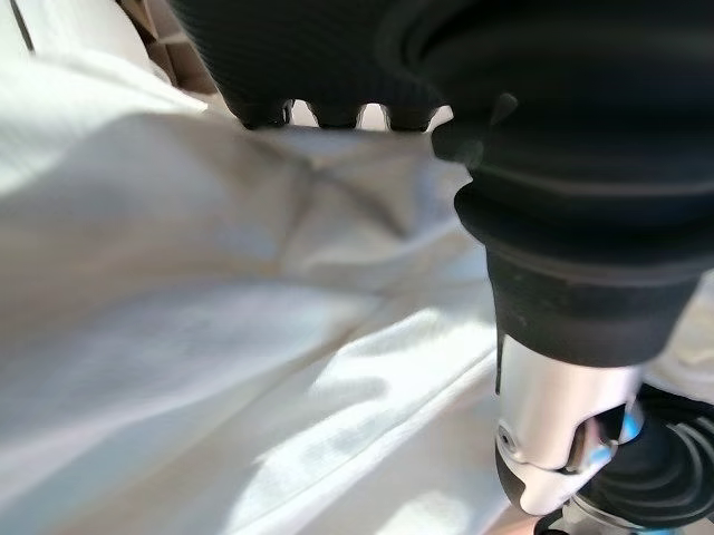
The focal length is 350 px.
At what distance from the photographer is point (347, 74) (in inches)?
2.57

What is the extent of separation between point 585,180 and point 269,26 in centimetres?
5.5

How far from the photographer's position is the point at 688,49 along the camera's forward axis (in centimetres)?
4.0

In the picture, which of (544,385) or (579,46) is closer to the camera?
(579,46)

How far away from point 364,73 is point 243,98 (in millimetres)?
35

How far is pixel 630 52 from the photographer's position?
4.1cm

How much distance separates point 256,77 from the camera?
7.2cm

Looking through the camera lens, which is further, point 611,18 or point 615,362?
point 615,362

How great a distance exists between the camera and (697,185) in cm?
4.6

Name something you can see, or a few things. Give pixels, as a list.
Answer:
- cloth (222, 333)

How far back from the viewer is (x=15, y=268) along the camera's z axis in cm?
9.3

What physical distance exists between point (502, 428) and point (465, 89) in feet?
0.291

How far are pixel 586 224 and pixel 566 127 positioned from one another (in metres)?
0.016

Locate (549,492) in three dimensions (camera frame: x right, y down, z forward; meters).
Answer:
(0.052, 0.058, 0.099)

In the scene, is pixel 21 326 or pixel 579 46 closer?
pixel 579 46

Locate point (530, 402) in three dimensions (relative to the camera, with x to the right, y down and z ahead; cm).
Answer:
(4.1, 2.9, 8.6)

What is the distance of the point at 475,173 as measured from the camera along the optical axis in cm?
6.4

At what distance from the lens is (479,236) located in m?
0.069
